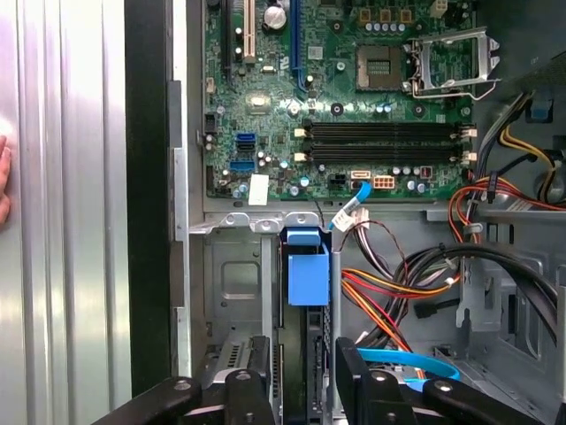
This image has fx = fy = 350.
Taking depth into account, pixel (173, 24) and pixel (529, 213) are 25.2 cm apart.
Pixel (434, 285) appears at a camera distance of 30.5 cm.
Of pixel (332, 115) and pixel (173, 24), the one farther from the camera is pixel (332, 115).
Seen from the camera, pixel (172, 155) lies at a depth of 16.5 cm.
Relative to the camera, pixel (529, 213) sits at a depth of 24.0 cm.
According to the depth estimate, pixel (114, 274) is 33.6 cm from the camera.
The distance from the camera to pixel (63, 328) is 33.5 cm.
